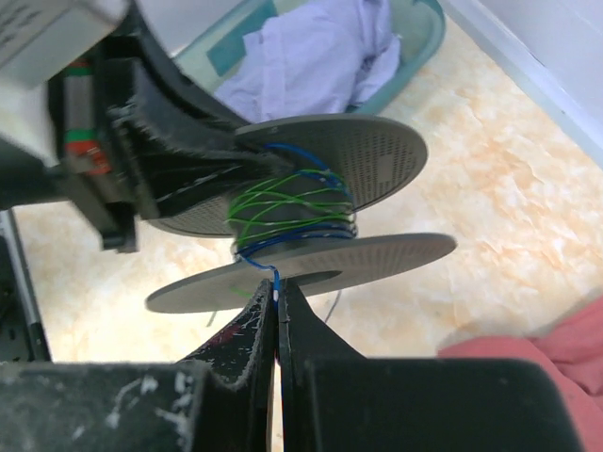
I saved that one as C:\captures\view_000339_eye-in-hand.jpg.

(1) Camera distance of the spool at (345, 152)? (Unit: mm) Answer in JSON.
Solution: {"result_mm": 232}
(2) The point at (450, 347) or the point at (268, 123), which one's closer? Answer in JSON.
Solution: {"result": "point at (268, 123)"}
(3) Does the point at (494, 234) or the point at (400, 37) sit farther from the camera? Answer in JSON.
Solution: {"result": "point at (400, 37)"}
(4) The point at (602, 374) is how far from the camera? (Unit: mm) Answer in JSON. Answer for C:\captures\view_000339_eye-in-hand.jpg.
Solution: {"result_mm": 394}
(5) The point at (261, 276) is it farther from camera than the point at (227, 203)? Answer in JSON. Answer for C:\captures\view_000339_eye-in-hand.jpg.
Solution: {"result": false}
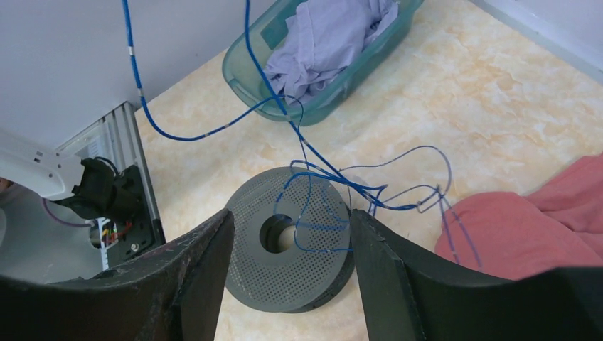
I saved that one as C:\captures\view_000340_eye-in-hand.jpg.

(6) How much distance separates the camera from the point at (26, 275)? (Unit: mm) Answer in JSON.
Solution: {"result_mm": 625}
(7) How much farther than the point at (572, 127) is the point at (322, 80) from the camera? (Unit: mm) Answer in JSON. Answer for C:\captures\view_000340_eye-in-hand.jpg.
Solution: {"result_mm": 131}
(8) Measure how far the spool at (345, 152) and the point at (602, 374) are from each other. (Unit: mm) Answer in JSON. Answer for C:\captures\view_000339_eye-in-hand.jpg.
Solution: {"result_mm": 362}
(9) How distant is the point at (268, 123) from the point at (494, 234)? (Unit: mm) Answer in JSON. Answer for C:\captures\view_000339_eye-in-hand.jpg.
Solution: {"result_mm": 381}
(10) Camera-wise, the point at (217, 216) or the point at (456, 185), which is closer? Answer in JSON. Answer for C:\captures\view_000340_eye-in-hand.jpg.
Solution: {"result": "point at (217, 216)"}
